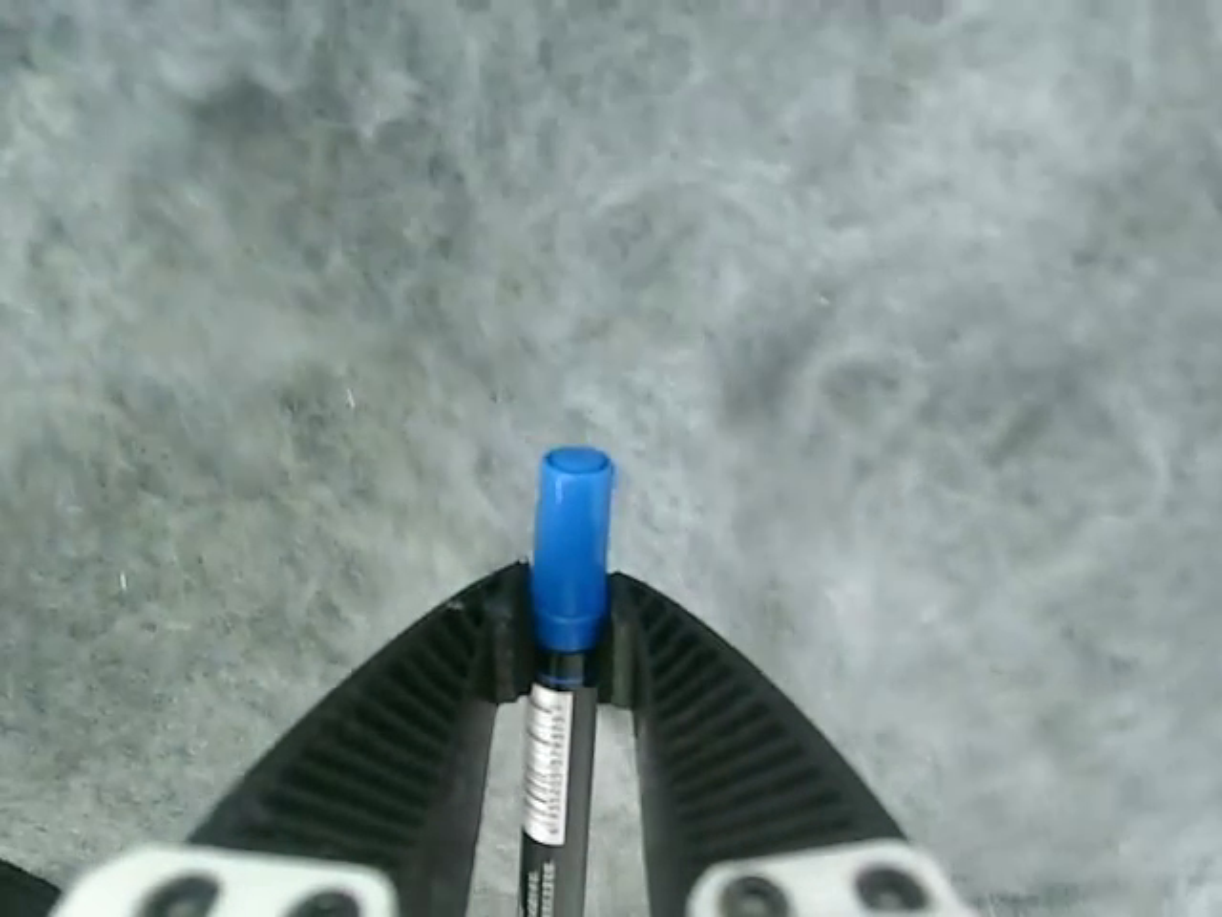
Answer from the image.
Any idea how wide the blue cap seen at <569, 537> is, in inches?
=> 0.4in
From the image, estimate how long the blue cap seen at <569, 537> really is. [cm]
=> Approximately 3.0cm.
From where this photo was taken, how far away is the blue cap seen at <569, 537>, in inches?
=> The camera is 4.9in from the blue cap seen at <569, 537>.
